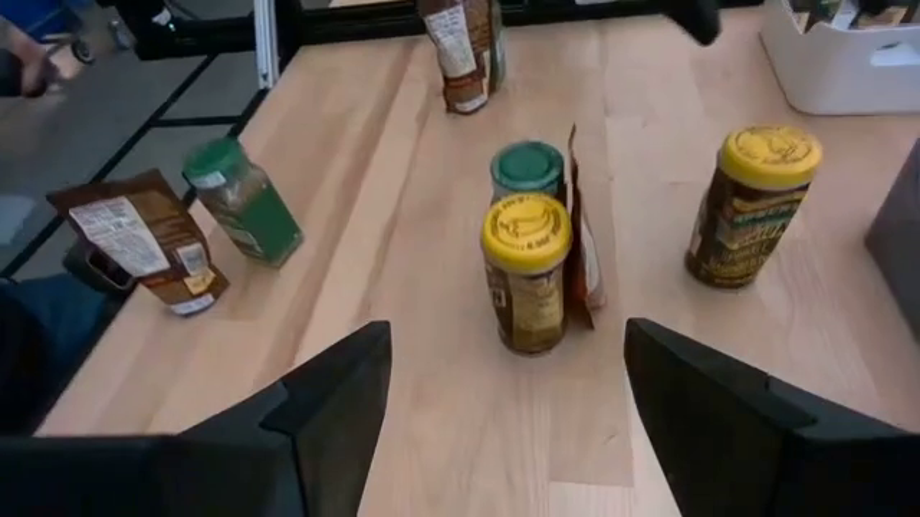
Q1. Would it be wrong to deny that the yellow-lidded spice jar at pixel <528, 224> is to the left of the packet at pixel <130, 217>, from the camera's perspective?
A1. no

Q2. If the packet at pixel <130, 217> drifted to the left in the image and the yellow-lidded spice jar at pixel <528, 224> didn't move, would the two get closer horizontally?
A2. no

